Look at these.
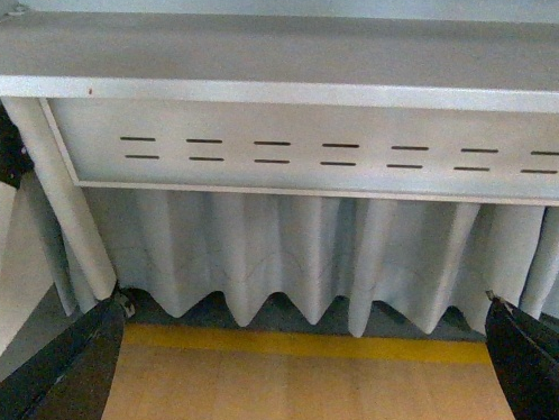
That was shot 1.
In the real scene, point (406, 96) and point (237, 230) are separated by 39 cm, point to point.
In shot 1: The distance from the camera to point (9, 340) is 59 cm.
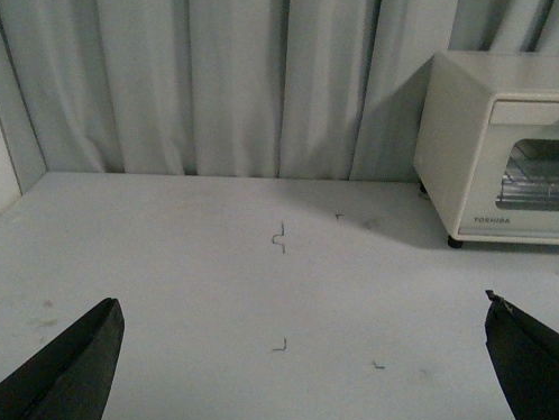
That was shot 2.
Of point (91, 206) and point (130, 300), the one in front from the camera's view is point (130, 300).
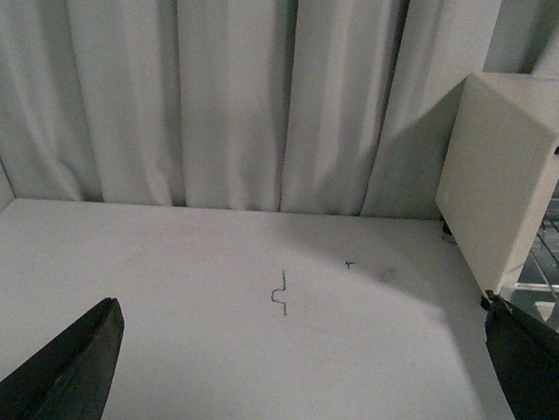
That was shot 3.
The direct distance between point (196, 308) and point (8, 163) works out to 35 cm.
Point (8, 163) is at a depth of 59 cm.
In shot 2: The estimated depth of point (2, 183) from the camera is 60 cm.
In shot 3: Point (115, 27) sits 48 cm from the camera.
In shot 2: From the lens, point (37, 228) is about 57 cm away.
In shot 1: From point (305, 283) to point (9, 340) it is 45 cm.
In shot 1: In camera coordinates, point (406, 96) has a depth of 37 cm.
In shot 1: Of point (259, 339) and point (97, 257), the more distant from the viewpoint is point (259, 339).
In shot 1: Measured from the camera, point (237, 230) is 70 cm away.
